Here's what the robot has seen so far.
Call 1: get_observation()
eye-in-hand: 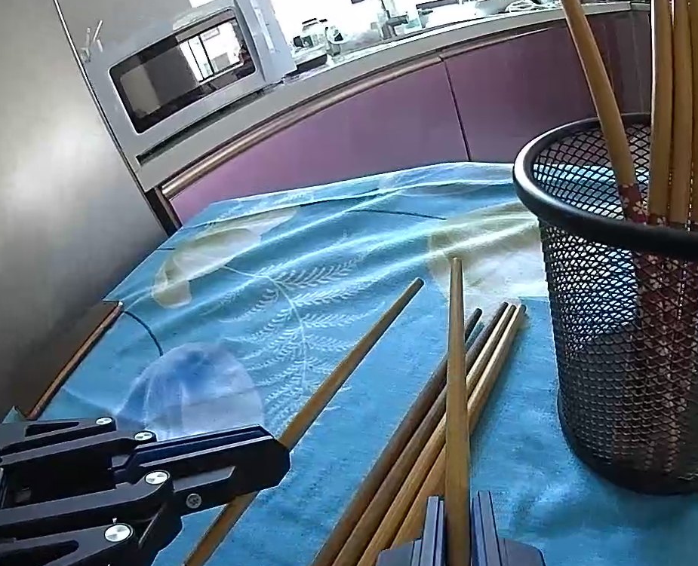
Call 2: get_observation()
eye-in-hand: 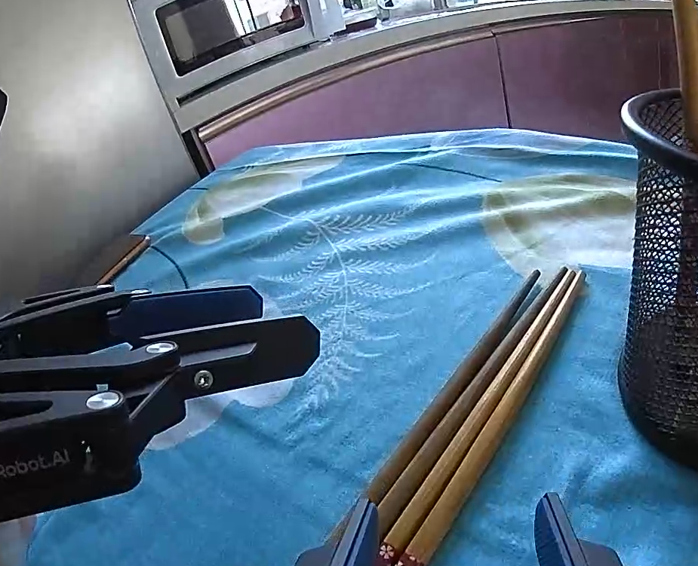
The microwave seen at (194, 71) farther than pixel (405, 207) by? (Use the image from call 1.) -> ~53cm
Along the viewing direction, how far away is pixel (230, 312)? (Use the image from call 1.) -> ~32cm
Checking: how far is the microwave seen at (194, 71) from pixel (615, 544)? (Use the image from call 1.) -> ~103cm
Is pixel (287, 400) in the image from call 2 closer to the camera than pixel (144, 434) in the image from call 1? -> No
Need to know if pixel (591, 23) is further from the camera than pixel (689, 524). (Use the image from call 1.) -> Yes
